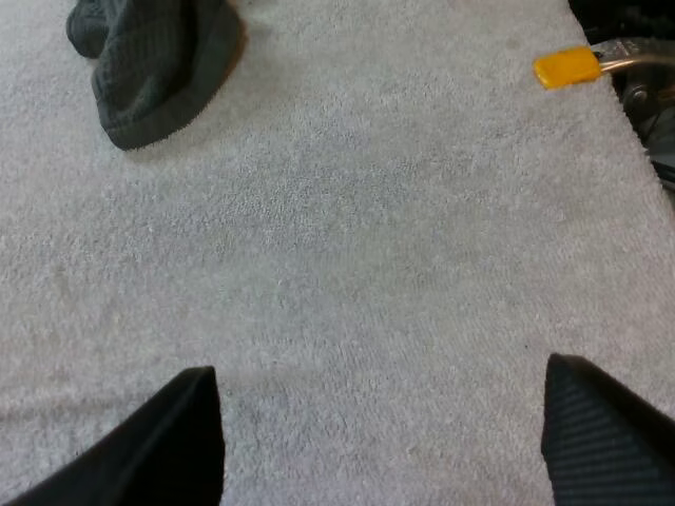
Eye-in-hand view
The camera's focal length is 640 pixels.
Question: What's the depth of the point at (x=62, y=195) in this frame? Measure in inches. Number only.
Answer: 14.1

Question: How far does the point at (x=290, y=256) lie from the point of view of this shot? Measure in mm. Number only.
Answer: 297

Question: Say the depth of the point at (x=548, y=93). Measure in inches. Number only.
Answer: 13.1

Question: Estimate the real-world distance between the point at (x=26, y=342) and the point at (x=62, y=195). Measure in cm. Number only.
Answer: 9.3

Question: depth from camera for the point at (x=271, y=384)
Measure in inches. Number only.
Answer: 10.2

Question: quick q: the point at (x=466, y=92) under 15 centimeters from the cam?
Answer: Nope.

